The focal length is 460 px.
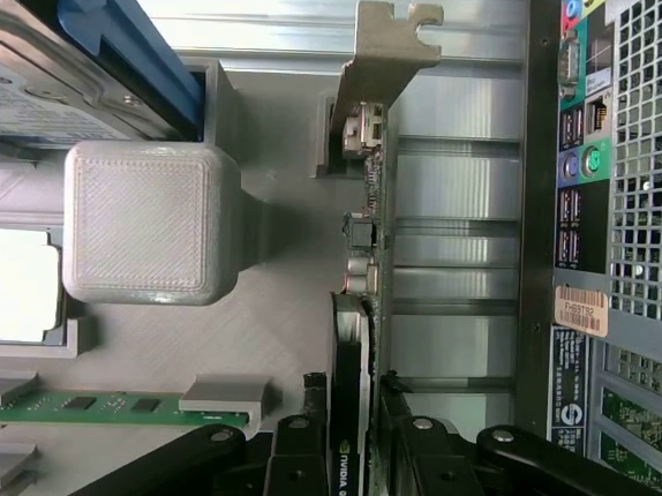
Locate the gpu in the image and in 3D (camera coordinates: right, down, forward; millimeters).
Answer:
(354, 312), at (7, 18, 130)

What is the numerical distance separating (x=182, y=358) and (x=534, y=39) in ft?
0.73

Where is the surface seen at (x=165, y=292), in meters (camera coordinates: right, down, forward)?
(-0.028, 0.008, 0.078)

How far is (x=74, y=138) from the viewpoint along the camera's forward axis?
0.18 m

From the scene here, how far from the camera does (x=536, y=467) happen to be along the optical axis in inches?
3.43

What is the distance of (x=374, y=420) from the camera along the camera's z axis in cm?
12.7

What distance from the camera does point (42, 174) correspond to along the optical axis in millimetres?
213

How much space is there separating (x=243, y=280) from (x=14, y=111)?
4.43 inches

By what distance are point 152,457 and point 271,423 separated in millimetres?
140

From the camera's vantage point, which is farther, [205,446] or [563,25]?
[563,25]

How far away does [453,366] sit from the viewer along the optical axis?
228mm

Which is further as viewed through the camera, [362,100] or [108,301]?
[362,100]

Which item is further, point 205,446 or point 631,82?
point 631,82

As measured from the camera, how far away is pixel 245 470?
0.302 ft

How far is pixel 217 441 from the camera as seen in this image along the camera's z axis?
0.09 meters

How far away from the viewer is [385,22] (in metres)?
0.10

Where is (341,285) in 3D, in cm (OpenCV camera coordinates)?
(0.5, 1.8, 22.1)

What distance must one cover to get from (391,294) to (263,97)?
0.374 ft
